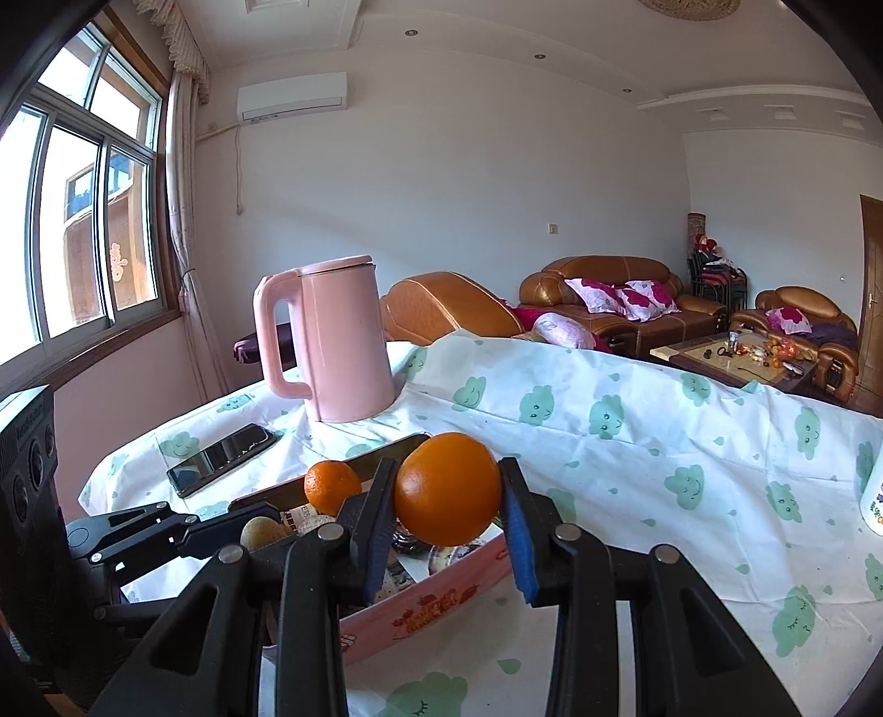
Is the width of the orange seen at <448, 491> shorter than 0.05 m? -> Yes
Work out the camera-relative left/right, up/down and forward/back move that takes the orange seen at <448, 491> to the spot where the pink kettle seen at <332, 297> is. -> 0.141 m left, 0.135 m up, 0.298 m forward
